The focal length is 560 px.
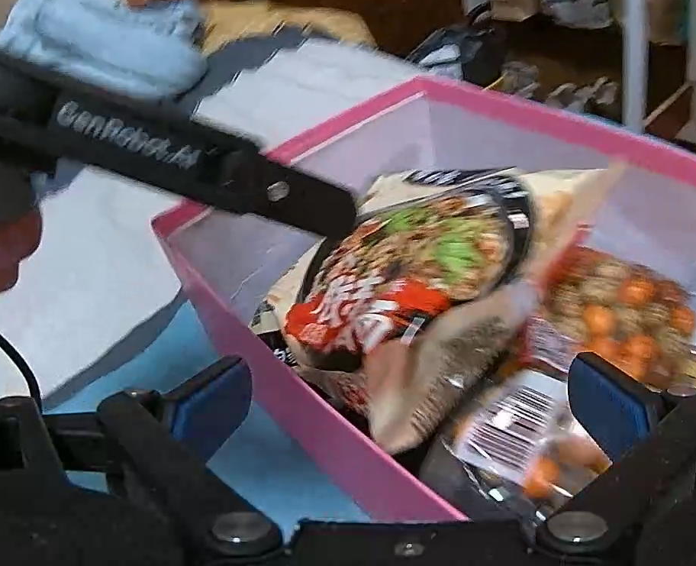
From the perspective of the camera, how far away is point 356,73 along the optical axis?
68.9 cm

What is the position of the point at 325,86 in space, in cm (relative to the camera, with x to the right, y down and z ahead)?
(-3.0, -23.9, 67.2)

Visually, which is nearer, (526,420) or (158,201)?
(526,420)

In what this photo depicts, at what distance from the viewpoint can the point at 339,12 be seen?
3.219 ft

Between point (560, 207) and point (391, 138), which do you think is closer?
point (560, 207)

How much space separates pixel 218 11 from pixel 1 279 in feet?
3.168

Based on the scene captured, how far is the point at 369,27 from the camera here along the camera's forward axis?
41.19 inches

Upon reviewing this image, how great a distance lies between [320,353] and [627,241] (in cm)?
18.7

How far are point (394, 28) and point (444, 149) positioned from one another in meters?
0.805

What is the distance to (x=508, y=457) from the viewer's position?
19.8cm

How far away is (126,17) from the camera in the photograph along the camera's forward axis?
2.380 ft

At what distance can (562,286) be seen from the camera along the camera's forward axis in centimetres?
24.1

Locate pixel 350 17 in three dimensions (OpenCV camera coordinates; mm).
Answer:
(-3, -491, 986)

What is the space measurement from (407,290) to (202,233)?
152mm

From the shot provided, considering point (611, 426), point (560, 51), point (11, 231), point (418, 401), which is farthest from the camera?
point (560, 51)

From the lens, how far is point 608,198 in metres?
0.292

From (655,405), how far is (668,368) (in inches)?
5.68

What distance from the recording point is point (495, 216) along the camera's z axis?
0.216m

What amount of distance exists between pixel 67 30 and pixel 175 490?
80.8cm

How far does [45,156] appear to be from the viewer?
0.123 m

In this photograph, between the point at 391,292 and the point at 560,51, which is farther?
the point at 560,51

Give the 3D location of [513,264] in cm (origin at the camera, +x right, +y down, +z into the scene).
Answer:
(6.2, -0.6, 20.6)

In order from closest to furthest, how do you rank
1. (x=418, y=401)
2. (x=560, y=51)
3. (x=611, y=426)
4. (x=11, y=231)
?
(x=611, y=426)
(x=11, y=231)
(x=418, y=401)
(x=560, y=51)
